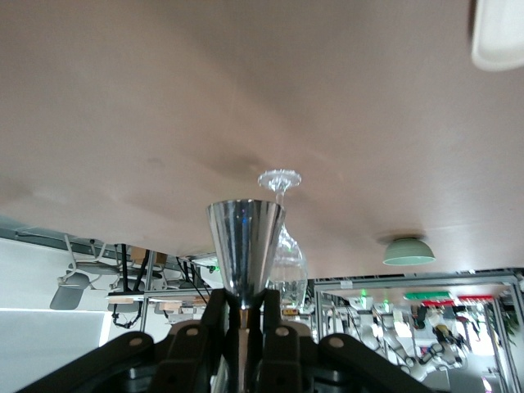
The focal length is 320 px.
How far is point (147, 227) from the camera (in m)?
0.769
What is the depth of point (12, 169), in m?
0.481
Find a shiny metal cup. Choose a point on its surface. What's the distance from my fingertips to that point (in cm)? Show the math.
Where the fingertips would meet: pixel (244, 319), depth ≈ 16.4 cm
Shiny metal cup: pixel (245, 246), depth ≈ 14.2 cm
Forward = object depth − fingertip depth = 14.2 − 16.4 = -2.2 cm
Right of the fingertips ≈ 0.2 cm
Down from the fingertips ≈ -4.2 cm
Distance = √(forward² + right² + down²) = √((-2.2)² + 0.2² + (-4.2)²) = 4.7 cm
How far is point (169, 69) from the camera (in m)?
0.285
